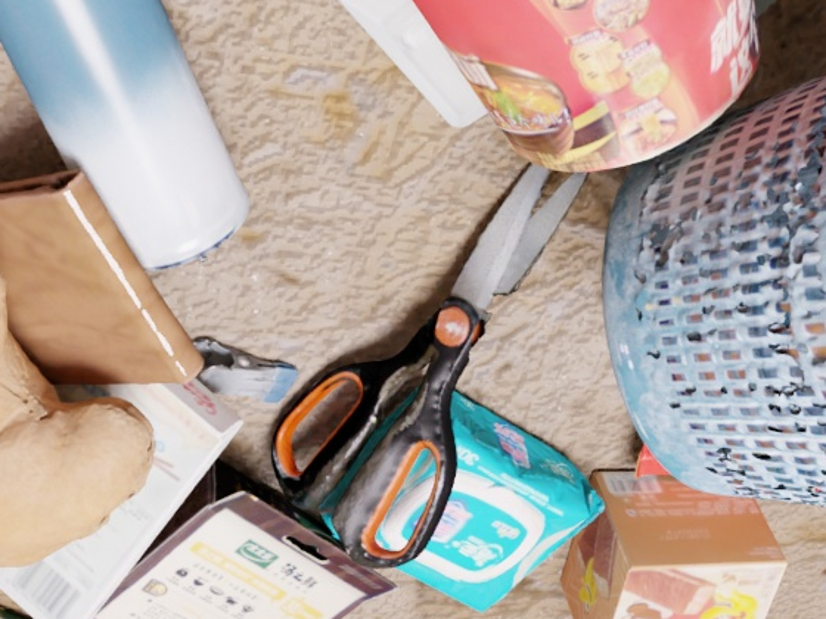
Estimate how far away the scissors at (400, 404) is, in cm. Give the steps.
Edge pixels: (533, 164), (364, 563)
Real span across the view ≈ 20.9 cm
Span in pixels = √((533 − 364)² + (563 − 164)²) = 433 px
Focal length ≈ 1350 px
Distance = focal length × real span / span in pixels = 1350 × 20.9 / 433 = 65.2 cm
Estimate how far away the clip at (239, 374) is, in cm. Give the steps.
Edge pixels: (192, 340), (298, 375)
Real span across the view ≈ 5.5 cm
Span in pixels = √((298 − 192)² + (375 − 340)²) = 112 px
Distance = focal length × real span / span in pixels = 1350 × 5.5 / 112 = 66.3 cm
